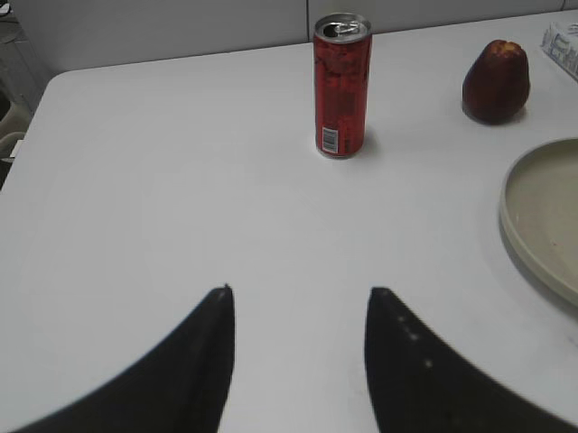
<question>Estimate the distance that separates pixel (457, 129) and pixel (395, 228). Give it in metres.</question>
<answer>0.179 metres</answer>
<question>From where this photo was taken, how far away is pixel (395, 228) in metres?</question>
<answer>0.436 metres</answer>
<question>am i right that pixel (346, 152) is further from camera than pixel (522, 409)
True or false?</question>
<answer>true</answer>
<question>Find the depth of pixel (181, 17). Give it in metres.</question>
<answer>0.636 metres</answer>
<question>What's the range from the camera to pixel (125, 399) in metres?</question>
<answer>0.070 metres</answer>
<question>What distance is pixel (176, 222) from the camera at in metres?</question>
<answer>0.455 metres</answer>
